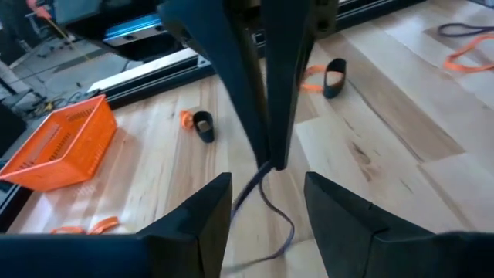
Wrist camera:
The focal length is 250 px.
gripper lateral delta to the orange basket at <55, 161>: 10.1 inches to the left
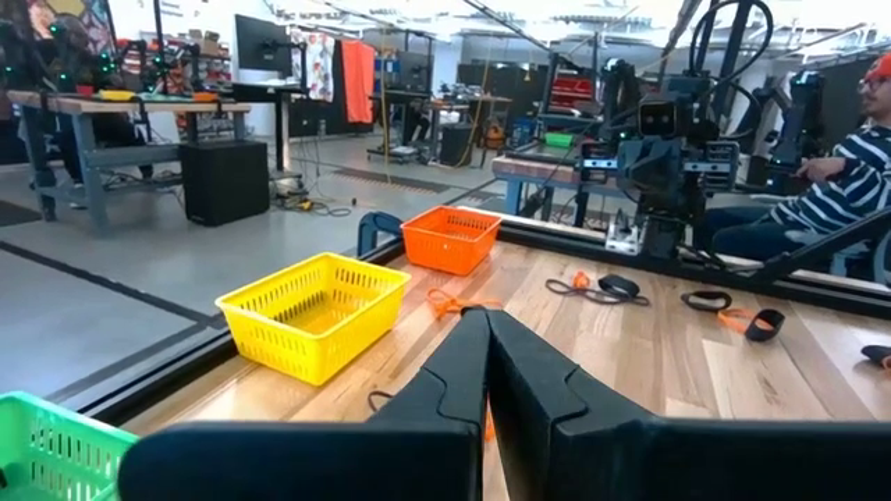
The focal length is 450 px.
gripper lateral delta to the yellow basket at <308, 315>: 6.3 inches to the left
